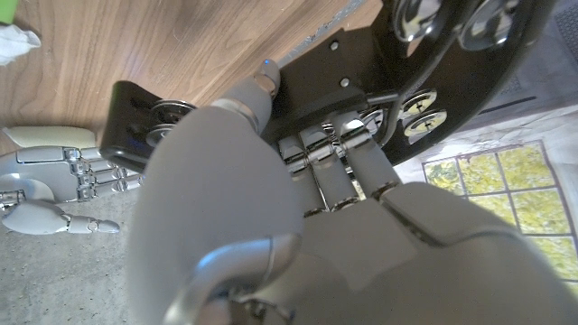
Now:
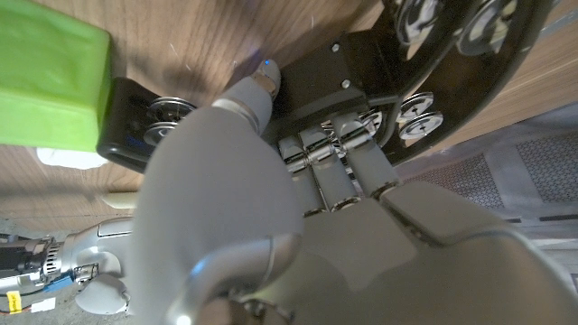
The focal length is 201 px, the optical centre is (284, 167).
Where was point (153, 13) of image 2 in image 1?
out of view
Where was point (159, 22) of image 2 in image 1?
out of view
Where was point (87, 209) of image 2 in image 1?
out of view
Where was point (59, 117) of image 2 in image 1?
out of view
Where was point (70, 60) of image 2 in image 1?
out of view
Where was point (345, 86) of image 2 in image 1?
moved
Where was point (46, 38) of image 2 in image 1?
out of view
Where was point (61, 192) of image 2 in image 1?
out of view
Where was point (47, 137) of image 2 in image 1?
out of view
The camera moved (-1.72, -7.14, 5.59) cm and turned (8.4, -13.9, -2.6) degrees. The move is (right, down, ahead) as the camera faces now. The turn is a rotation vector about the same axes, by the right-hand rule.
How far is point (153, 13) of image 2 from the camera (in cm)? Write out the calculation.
Same point in image 1: out of view, so can't triangulate
Depth ≈ 11.6 cm
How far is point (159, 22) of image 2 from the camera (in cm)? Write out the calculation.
Same point in image 1: out of view, so can't triangulate
Depth ≈ 12.0 cm
